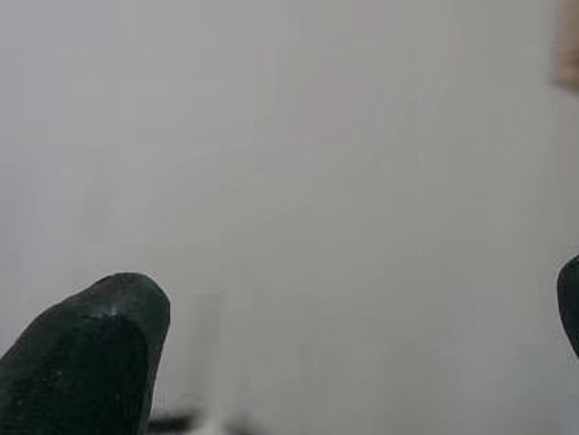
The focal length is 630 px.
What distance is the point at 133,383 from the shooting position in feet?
0.271

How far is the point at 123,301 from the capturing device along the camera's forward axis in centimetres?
8.9

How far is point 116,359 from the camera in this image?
0.261 feet

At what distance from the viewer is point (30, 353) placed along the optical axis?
0.074 metres

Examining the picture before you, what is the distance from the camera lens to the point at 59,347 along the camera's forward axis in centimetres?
7.5

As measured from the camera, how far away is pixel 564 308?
0.098m

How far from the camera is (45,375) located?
0.071 m

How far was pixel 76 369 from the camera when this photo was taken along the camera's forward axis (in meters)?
0.074
